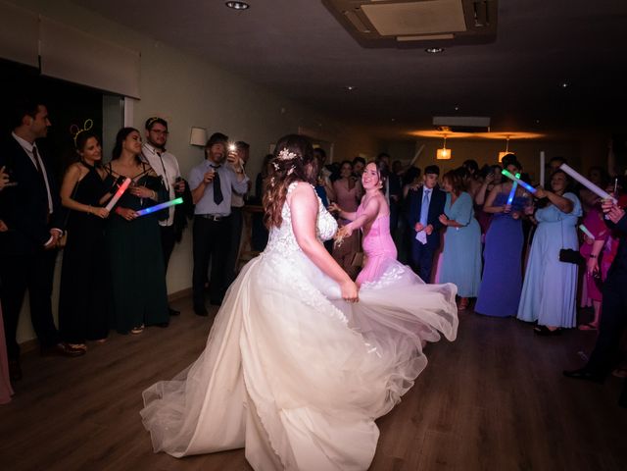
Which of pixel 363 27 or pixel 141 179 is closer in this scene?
pixel 363 27

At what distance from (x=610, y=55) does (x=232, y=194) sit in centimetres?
413

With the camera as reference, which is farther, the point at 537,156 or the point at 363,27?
the point at 537,156

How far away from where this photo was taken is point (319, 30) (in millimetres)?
4383

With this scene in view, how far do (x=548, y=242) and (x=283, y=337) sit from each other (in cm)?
353

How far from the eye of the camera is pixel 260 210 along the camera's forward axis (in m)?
6.14

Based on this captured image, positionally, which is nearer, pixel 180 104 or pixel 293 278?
pixel 293 278

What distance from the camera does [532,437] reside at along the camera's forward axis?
2.85 m

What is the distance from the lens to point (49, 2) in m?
3.72

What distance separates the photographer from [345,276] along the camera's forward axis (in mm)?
2381

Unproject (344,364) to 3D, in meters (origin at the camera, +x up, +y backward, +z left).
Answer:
(-0.63, -2.39, -0.15)

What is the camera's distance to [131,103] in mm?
4641

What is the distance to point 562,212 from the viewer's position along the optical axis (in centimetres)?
470

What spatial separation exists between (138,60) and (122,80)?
352mm

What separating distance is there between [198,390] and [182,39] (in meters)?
3.67

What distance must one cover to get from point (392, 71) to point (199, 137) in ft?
8.11

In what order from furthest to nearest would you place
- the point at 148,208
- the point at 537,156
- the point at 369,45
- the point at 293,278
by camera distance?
the point at 537,156 → the point at 369,45 → the point at 148,208 → the point at 293,278

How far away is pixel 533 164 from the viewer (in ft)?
51.3

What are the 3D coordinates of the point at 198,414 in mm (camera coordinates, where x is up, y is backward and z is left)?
(-904, -2482, 582)

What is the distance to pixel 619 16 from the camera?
144 inches

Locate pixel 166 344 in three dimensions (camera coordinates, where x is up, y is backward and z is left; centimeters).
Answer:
(-90, -403, 121)

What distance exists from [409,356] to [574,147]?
14.5m

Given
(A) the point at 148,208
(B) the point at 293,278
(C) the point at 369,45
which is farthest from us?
(C) the point at 369,45
